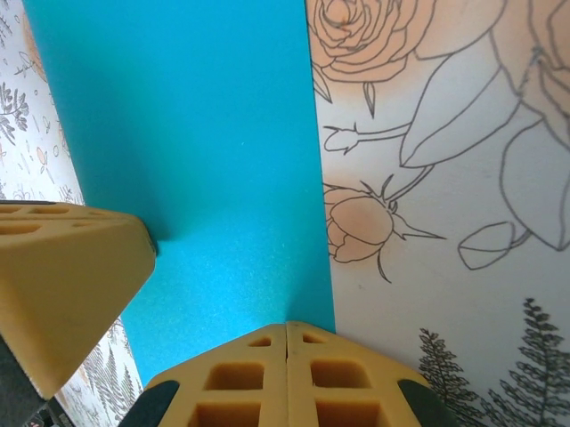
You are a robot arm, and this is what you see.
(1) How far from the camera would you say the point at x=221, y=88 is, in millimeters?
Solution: 80 mm.
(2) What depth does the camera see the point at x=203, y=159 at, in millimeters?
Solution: 90 mm.
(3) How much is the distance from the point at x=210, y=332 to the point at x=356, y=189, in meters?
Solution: 0.075 m.
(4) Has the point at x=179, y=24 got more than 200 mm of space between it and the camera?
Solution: No.
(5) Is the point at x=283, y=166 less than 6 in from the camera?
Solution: Yes.
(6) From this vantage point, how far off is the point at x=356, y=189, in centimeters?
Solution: 6.8 cm.
